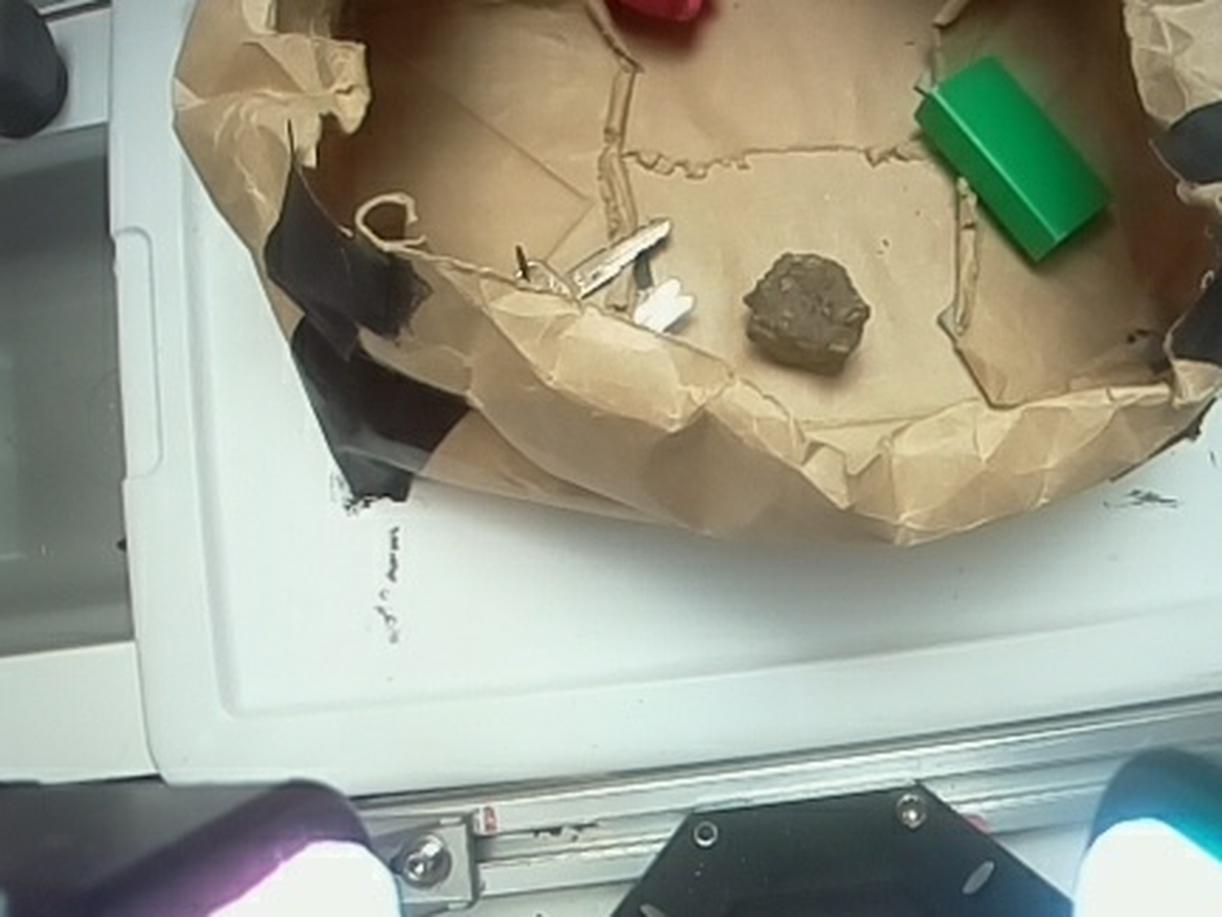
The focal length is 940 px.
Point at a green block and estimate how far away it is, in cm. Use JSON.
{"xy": [1017, 153], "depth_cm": 27.7}
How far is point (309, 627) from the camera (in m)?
0.291
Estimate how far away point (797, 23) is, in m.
0.303
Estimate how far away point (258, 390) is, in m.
0.297
